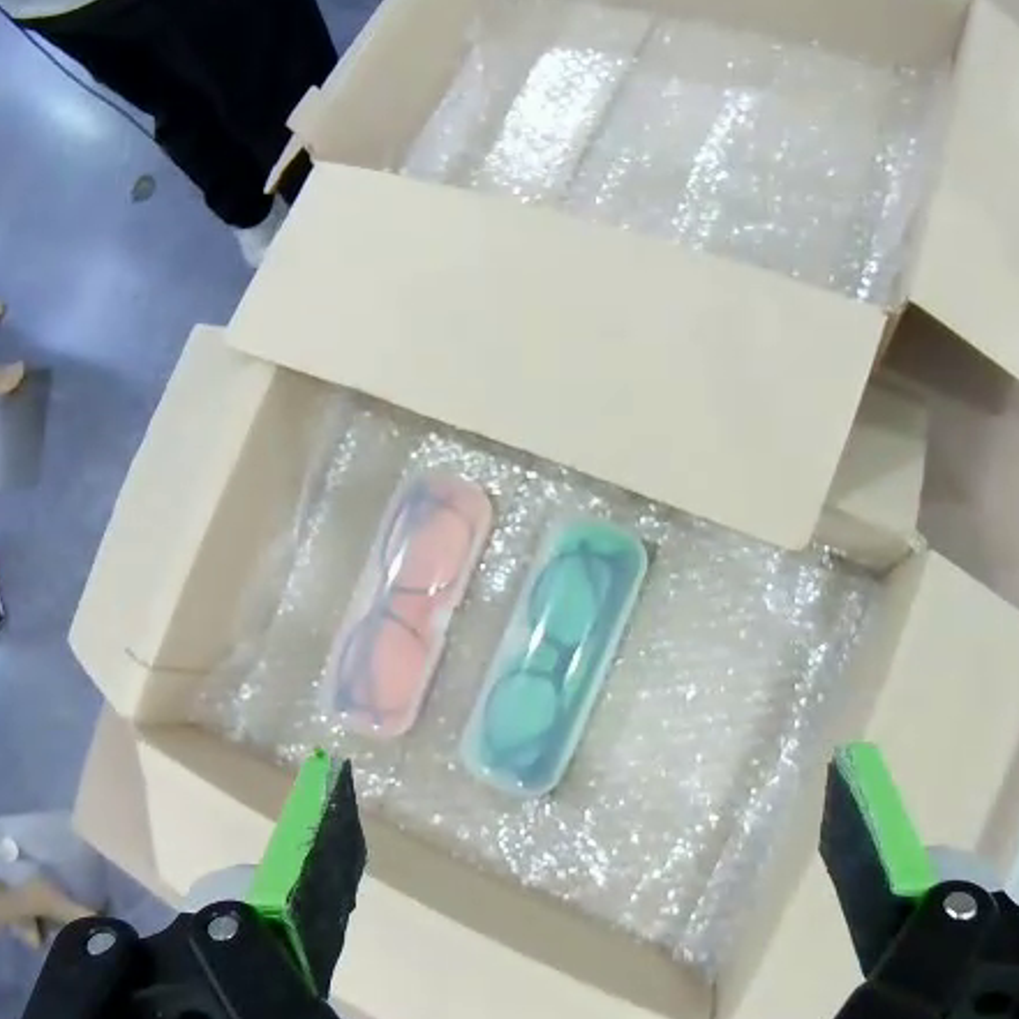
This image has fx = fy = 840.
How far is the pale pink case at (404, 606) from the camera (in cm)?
52.0
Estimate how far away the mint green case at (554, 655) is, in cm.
48.0
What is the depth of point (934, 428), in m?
0.464
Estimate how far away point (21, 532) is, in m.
1.626
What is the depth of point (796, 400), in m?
0.392
